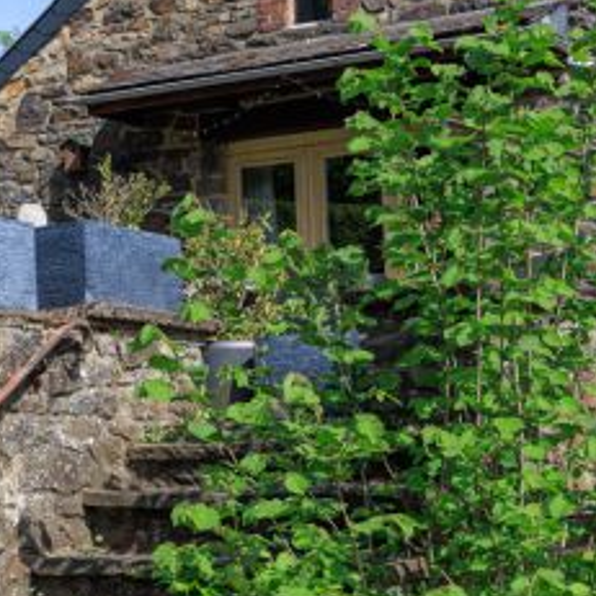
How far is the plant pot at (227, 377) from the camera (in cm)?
634.4
